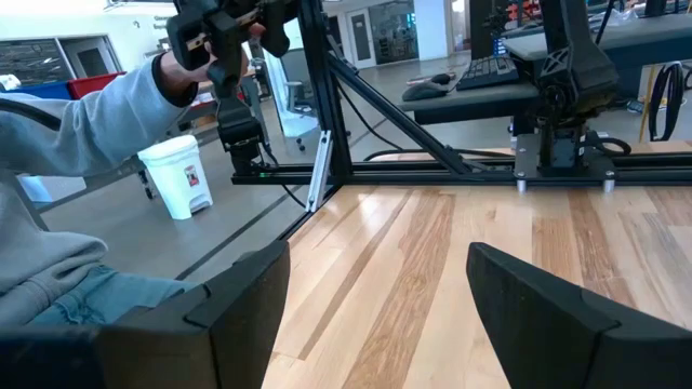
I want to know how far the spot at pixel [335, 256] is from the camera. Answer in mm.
Approximately 453 mm.

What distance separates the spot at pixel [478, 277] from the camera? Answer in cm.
The spot at pixel [478, 277] sits about 9.9 cm away.

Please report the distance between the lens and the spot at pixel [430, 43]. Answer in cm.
428.6 cm.

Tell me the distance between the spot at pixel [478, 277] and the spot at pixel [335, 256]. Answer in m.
It comes to 0.362 m.

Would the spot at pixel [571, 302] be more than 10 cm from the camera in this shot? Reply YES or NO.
NO

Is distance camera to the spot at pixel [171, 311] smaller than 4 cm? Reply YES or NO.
NO

